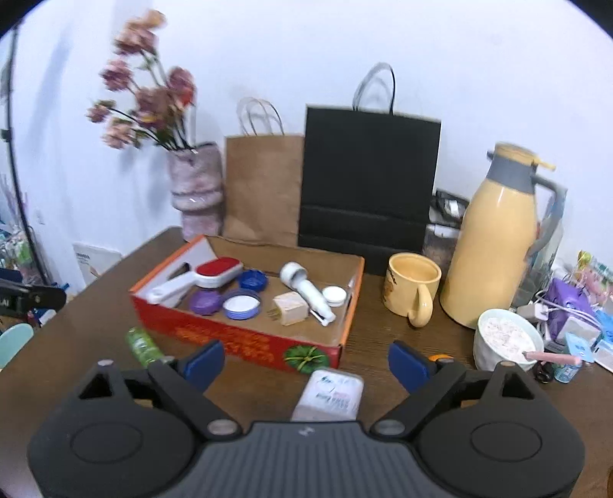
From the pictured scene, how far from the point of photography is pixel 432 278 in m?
0.48

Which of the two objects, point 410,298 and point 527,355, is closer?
point 527,355

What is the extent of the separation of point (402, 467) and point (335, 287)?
475 mm

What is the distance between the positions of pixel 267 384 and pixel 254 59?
0.67 meters

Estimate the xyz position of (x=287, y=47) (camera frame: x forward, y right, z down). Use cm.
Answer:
(48.6, -4.8, -51.5)

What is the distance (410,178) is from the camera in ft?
1.57

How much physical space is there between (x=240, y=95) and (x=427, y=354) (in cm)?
67.7

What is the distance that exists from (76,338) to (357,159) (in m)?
0.62

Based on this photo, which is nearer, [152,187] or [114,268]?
[114,268]

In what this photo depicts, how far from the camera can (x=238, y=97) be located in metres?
0.57

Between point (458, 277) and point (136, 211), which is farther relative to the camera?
point (136, 211)

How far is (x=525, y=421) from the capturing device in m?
0.05

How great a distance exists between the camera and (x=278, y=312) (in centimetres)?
45.0

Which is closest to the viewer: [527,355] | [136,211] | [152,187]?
[527,355]

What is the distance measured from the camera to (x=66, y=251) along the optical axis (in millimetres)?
1110

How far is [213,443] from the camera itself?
0.05m

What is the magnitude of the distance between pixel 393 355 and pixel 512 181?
0.38 meters

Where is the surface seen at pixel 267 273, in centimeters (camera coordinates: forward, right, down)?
(57.3, -8.2, -0.5)

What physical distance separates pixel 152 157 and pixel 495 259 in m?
0.91

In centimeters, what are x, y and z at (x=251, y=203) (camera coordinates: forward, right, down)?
(64.0, -13.2, -17.0)

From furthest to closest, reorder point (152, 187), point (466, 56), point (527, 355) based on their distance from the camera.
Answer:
1. point (152, 187)
2. point (466, 56)
3. point (527, 355)

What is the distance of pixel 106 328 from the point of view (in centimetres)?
41.0

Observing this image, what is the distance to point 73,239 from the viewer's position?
1.04 m
